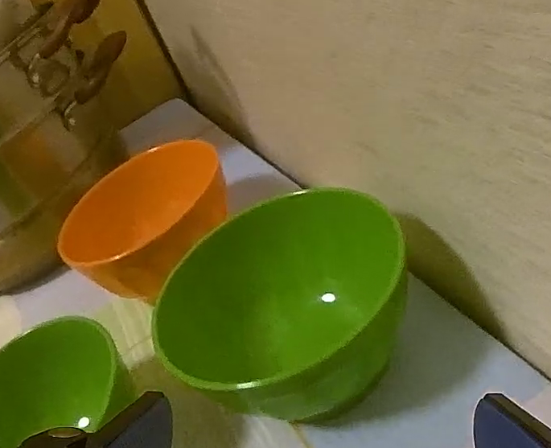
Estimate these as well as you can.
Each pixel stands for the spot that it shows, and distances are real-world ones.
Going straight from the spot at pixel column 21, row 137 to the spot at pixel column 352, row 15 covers 372 millimetres.
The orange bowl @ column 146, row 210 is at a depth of 534 millimetres.
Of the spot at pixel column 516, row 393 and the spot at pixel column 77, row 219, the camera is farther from the spot at pixel column 77, row 219.
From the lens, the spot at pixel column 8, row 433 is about 374 millimetres away.
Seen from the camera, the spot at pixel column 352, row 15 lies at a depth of 283 millimetres.
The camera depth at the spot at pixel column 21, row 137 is 530 millimetres.
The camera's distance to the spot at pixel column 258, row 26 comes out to 420 millimetres.
